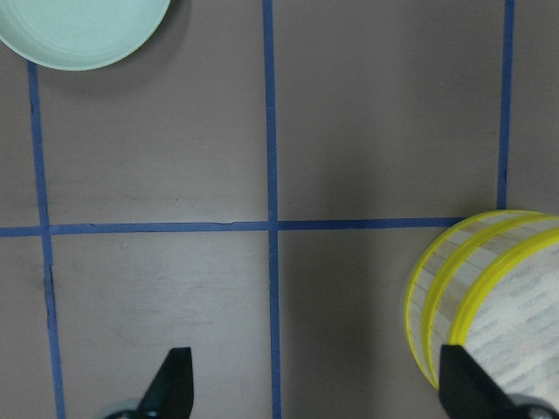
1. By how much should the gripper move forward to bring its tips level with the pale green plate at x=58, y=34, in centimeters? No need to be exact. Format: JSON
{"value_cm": 27}
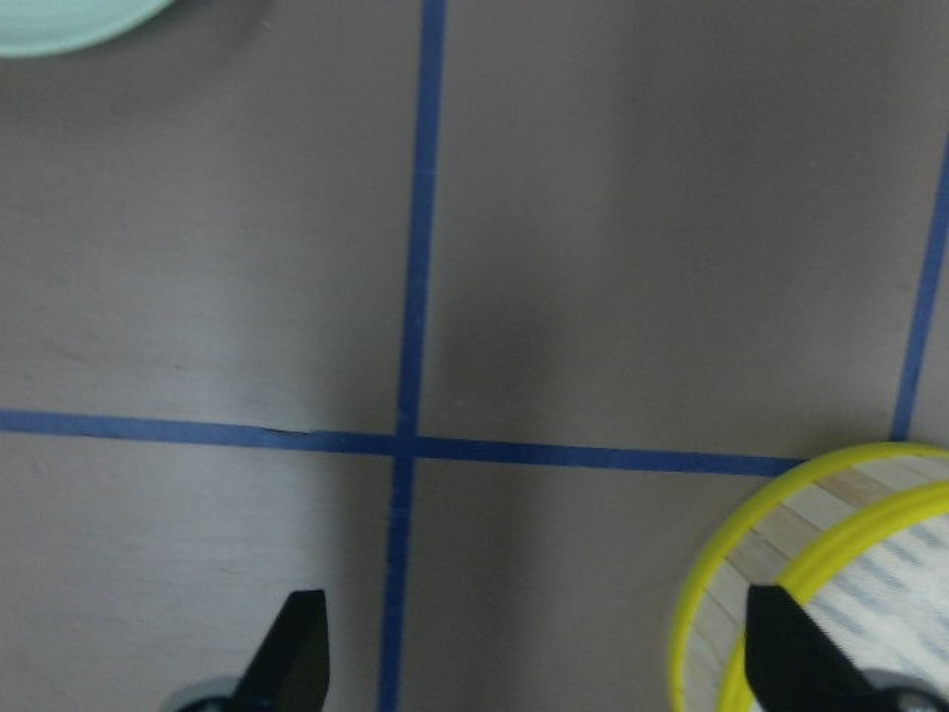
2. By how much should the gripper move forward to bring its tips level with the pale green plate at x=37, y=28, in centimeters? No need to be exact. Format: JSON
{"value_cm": 12}
